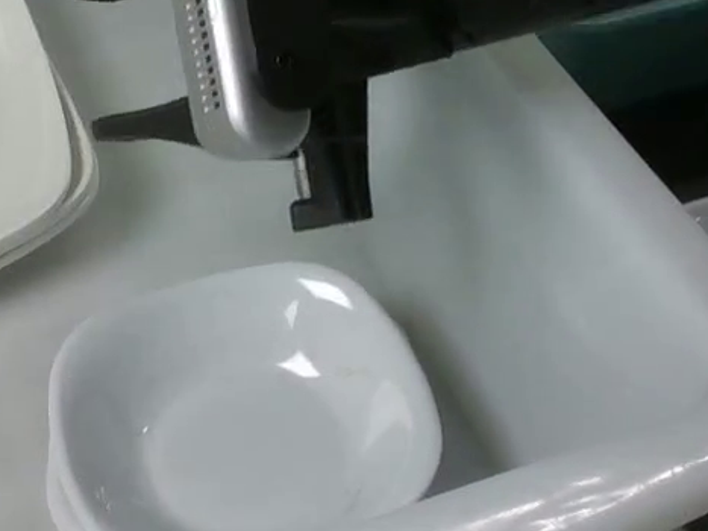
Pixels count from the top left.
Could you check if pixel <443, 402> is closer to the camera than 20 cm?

No.

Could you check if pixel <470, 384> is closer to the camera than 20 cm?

No.

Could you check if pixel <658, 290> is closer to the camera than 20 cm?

No.

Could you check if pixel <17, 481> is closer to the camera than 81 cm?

Yes.

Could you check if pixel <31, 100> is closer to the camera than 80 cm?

Yes.

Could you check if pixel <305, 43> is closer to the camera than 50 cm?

Yes.

